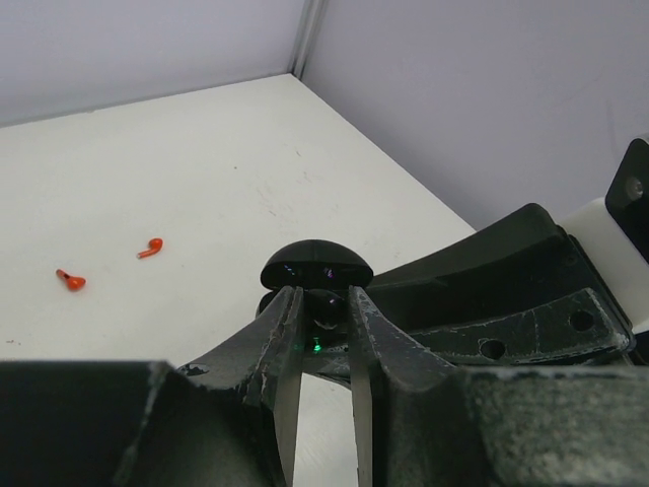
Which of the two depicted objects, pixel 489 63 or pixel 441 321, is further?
pixel 489 63

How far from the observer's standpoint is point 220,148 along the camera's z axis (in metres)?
0.604

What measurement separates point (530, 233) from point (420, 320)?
6.3 centimetres

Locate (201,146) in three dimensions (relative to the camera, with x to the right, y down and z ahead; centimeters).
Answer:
(-18.5, -15.1, 59.4)

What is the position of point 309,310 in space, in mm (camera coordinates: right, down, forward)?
(-6, 25, 156)

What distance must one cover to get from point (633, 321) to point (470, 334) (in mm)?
68

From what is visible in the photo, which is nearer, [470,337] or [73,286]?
[470,337]

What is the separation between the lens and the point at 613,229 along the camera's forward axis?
0.562 feet

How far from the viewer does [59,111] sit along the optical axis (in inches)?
21.99

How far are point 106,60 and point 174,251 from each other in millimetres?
313

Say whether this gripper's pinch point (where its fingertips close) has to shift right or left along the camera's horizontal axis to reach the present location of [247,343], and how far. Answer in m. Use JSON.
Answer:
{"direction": "left", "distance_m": 0.018}

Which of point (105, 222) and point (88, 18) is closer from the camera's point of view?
point (105, 222)

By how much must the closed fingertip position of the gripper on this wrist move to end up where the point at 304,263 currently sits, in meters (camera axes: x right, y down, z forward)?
(-0.008, -0.012, 0.009)

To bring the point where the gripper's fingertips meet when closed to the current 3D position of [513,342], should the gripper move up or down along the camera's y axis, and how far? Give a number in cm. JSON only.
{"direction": "down", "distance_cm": 1.9}

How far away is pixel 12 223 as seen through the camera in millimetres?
427

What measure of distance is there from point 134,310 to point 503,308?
1.191 feet

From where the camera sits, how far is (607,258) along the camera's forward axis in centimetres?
17.0

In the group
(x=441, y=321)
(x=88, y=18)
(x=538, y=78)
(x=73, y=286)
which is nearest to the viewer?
(x=441, y=321)

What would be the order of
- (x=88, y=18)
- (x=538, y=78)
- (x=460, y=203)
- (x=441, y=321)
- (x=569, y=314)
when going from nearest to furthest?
(x=569, y=314) < (x=441, y=321) < (x=88, y=18) < (x=538, y=78) < (x=460, y=203)

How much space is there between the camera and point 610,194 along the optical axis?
0.170 meters

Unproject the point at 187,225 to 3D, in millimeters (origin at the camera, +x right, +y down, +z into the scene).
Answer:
(-173, -27, 497)

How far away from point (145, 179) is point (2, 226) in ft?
0.536

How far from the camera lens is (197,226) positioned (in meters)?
0.501

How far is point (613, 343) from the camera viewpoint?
0.454 ft

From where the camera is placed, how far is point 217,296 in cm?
45.0

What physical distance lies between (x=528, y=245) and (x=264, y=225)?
40.3cm

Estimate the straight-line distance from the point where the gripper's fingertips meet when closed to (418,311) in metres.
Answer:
0.060
